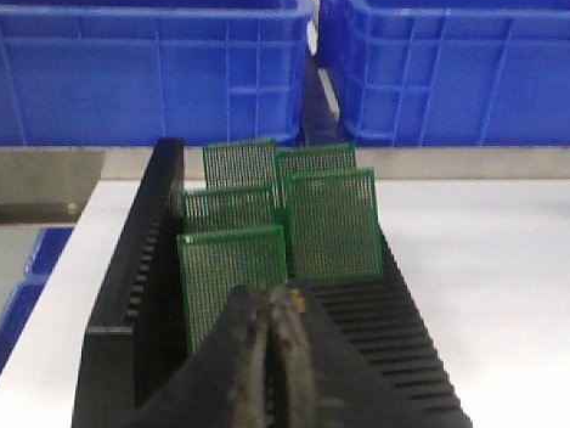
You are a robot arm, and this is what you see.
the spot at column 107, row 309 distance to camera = 10.0 inches
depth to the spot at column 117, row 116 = 22.9 inches
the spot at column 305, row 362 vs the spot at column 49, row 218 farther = the spot at column 49, row 218
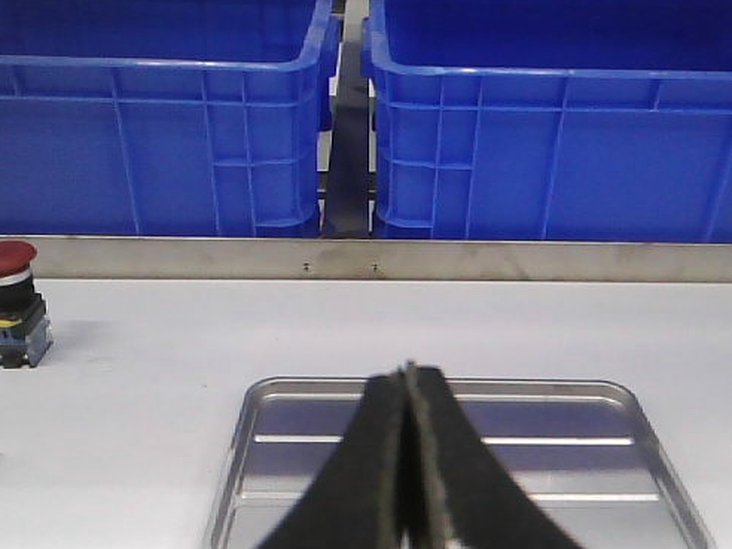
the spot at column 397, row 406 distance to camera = 3.9 inches
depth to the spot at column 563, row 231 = 23.5 inches
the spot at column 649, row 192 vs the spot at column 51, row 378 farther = the spot at column 649, row 192
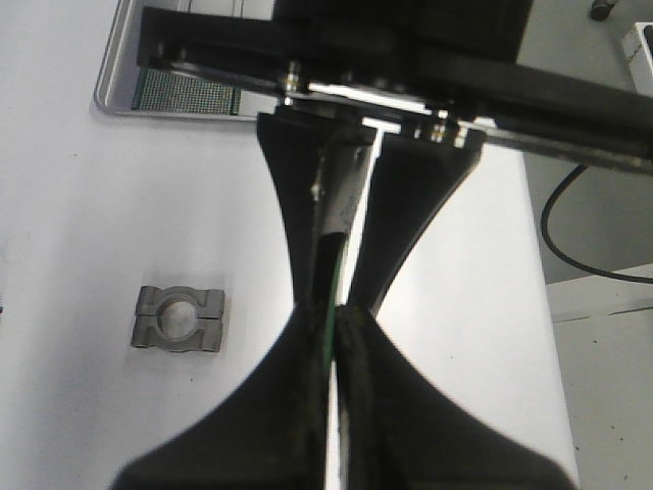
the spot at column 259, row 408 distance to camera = 2.9 inches
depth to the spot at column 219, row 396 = 12.0 inches
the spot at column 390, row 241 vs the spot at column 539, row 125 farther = the spot at column 390, row 241
